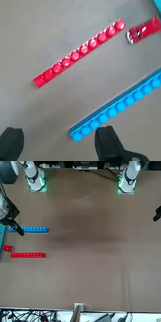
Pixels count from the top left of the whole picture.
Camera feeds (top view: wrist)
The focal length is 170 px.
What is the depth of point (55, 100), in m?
0.529
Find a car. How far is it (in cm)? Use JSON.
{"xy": [144, 30], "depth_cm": 49.3}
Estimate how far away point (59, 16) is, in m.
0.499
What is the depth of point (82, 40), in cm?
51.1
